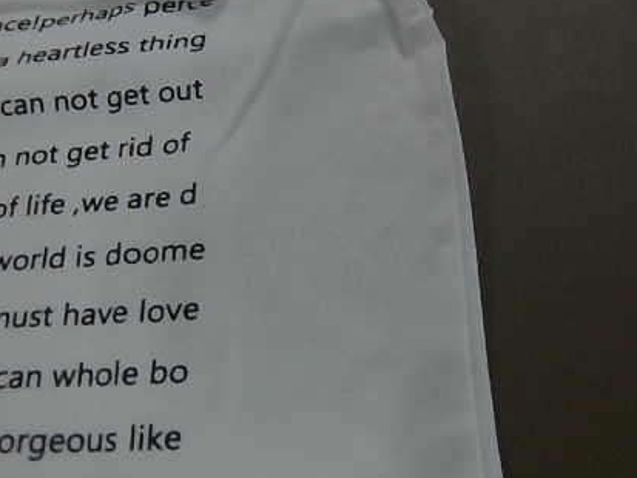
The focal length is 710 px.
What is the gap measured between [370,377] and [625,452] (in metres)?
0.085

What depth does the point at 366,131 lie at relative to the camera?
27.3 cm

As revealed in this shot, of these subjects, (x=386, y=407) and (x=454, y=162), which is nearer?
(x=386, y=407)

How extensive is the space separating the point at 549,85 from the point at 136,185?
0.543 feet

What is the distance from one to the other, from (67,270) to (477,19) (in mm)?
189

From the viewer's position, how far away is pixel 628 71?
262 mm

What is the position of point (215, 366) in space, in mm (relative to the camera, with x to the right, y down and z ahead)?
(-36, 45, 257)

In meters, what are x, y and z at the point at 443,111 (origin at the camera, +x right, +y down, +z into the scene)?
(0.048, -0.049, 0.269)

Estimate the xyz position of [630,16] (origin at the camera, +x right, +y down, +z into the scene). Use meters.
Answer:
(0.122, -0.087, 0.269)

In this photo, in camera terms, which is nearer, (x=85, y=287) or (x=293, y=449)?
(x=293, y=449)

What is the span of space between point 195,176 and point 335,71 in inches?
2.73

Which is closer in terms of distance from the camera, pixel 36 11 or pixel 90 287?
pixel 90 287

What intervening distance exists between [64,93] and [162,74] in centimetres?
4.3

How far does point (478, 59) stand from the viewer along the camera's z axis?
27.6 centimetres

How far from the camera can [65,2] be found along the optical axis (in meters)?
0.321

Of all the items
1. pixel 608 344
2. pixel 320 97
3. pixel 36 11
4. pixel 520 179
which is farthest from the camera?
pixel 36 11

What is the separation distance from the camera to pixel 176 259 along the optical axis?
272 millimetres

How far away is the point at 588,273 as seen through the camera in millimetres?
242

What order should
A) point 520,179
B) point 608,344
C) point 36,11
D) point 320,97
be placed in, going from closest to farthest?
point 608,344
point 520,179
point 320,97
point 36,11

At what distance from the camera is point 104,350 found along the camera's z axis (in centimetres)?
26.6

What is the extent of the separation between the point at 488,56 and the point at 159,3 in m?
0.144

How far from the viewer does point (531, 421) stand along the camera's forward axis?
232mm

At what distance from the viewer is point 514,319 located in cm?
24.3
